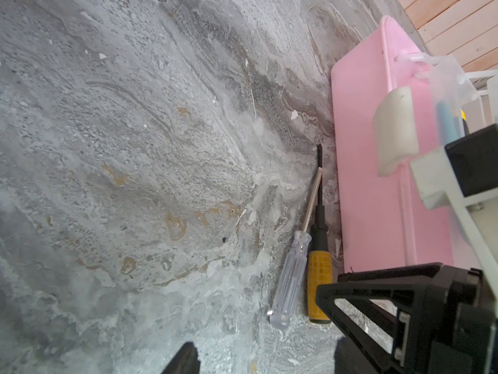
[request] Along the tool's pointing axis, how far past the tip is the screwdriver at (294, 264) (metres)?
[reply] 0.109 metres along the approach axis.
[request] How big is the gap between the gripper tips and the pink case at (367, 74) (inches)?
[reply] I'd put it at 10.2 inches.
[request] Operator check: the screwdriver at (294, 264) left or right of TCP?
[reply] Pretty sure it's right.
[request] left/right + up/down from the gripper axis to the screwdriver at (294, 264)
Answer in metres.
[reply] Go 0.026 metres right and 0.046 metres down.
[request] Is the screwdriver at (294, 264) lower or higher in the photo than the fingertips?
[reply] The screwdriver at (294, 264) is higher in the photo.
